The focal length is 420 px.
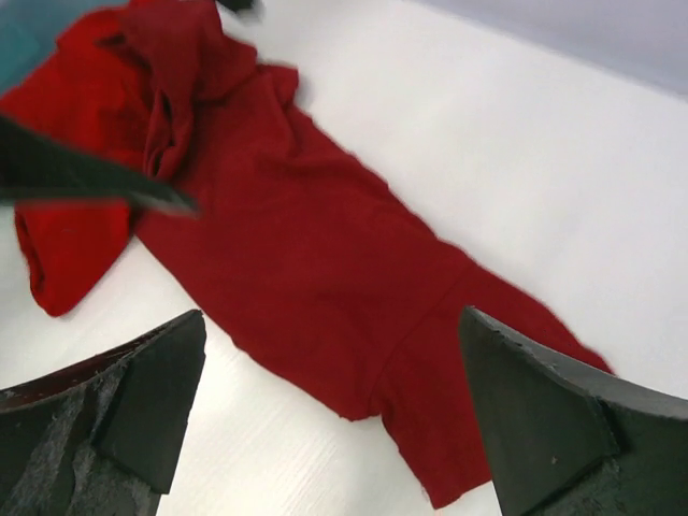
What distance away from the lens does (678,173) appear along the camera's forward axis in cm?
40.3

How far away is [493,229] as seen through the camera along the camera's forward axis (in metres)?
0.404

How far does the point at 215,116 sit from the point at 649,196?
0.466m

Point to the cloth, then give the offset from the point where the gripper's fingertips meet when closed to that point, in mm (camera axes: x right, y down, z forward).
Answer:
(290, 246), offset (-48, -35, 263)

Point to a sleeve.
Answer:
(473, 419)

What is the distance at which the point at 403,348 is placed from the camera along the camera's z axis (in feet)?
1.164

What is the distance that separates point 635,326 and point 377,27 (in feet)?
1.534

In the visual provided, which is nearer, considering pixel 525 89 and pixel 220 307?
pixel 220 307

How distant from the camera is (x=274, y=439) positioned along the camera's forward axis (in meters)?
0.349

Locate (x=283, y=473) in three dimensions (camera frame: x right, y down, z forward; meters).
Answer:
(-0.049, 0.171, 0.337)

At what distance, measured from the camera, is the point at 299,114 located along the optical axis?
48.8 centimetres

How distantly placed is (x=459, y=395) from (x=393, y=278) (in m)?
0.113

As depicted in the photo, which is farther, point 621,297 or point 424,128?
point 424,128

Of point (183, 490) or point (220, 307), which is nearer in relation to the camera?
point (183, 490)

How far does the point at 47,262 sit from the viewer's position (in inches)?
17.06

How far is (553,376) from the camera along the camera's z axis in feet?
0.288

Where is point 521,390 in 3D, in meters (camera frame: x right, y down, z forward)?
(0.042, 0.031, 0.100)

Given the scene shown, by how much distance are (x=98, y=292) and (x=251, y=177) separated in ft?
0.652

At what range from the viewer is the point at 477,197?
423 millimetres
